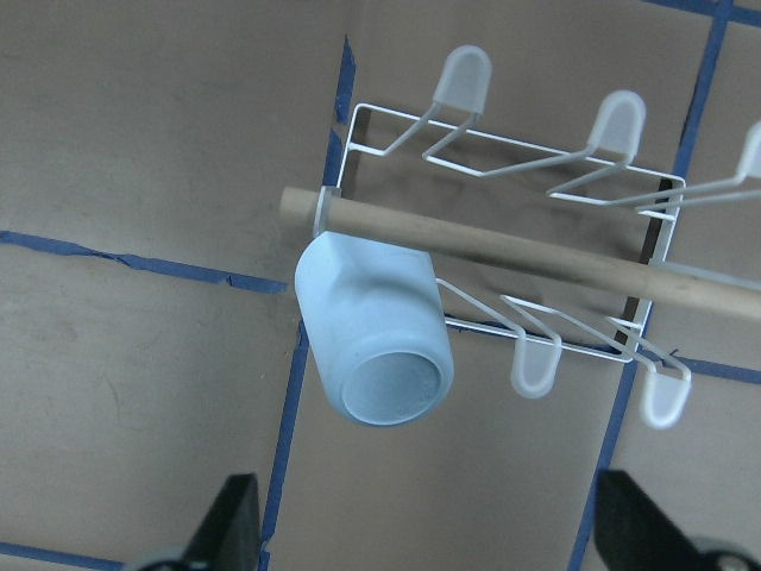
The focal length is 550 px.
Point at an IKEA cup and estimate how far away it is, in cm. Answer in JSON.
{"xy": [369, 296], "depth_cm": 24.1}
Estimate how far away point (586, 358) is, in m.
0.401
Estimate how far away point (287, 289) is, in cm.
38.9
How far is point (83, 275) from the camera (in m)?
0.385
